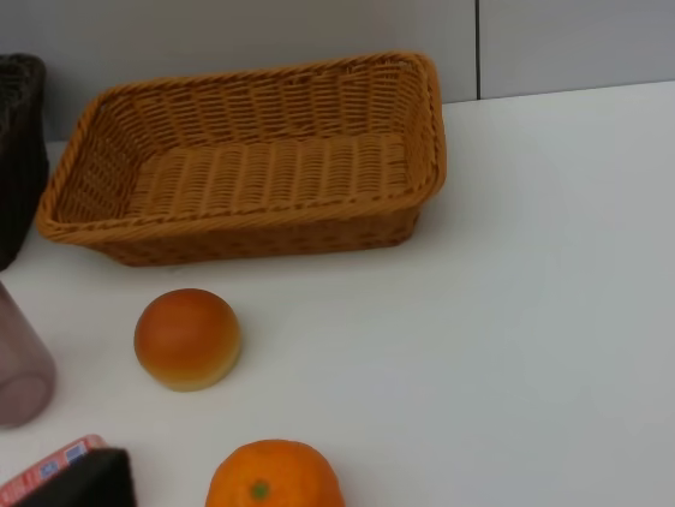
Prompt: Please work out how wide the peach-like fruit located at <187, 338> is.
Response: ~6.6 cm.

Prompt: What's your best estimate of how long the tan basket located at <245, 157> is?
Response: ~29.2 cm.

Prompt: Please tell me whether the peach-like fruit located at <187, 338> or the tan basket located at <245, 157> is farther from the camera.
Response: The tan basket.

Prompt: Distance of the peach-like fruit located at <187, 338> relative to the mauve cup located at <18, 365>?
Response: ~10.6 cm.

